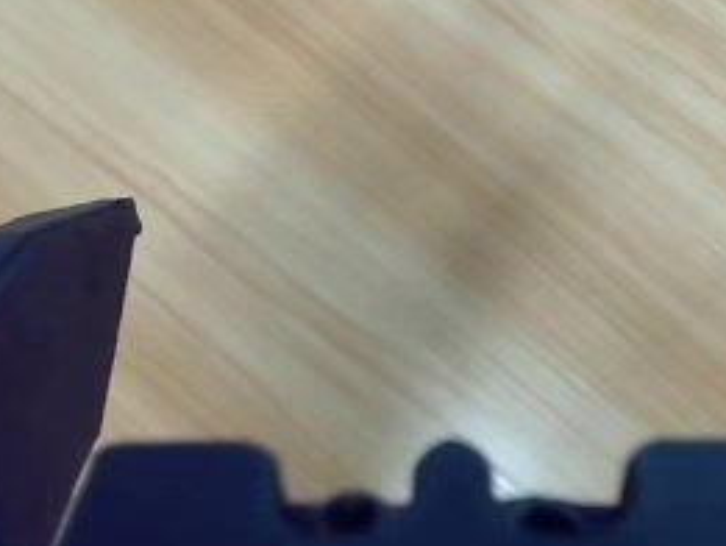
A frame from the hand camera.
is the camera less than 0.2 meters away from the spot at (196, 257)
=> nope
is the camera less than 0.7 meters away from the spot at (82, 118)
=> yep
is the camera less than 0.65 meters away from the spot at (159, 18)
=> yep
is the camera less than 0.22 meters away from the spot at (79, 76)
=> nope
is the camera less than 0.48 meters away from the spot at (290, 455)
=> yep
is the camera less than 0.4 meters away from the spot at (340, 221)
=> yep
